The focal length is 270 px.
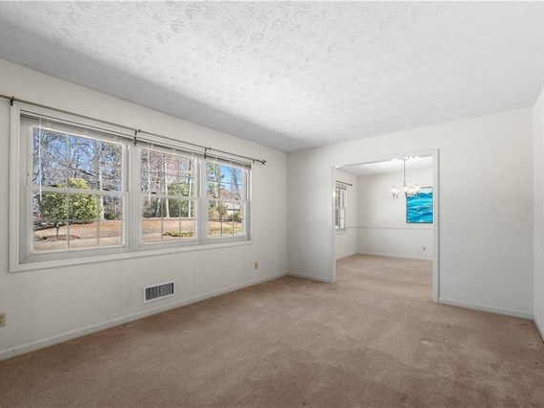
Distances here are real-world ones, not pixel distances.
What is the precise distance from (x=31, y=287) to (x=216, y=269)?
2111mm

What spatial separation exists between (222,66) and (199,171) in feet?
6.10

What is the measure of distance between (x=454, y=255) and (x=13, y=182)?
4943mm

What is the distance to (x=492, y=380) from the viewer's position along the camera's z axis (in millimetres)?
1953

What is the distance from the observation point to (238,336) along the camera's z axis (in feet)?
9.05

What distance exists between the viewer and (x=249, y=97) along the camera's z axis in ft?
9.97

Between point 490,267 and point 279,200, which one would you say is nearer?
point 490,267

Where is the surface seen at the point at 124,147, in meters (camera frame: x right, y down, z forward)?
(-1.72, -0.66, 3.24)

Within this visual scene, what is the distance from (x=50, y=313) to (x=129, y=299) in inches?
28.1

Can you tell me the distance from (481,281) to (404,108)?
2.42 meters

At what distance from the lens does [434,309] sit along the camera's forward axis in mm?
3432

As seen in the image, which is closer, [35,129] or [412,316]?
[35,129]

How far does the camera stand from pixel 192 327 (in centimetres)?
300

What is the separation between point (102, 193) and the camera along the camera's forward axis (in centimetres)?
303

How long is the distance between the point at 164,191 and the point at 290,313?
2250mm

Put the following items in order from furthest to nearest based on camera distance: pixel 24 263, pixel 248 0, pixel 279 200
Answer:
1. pixel 279 200
2. pixel 24 263
3. pixel 248 0

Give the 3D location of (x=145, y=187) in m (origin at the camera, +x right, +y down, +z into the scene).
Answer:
(-1.55, -0.21, 3.39)

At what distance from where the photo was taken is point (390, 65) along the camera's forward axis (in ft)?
7.65

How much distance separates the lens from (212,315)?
3321 mm

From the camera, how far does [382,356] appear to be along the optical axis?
7.60 feet

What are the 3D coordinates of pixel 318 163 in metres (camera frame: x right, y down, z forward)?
(0.89, -0.77, 5.10)

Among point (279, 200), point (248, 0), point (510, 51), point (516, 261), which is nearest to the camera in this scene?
point (248, 0)
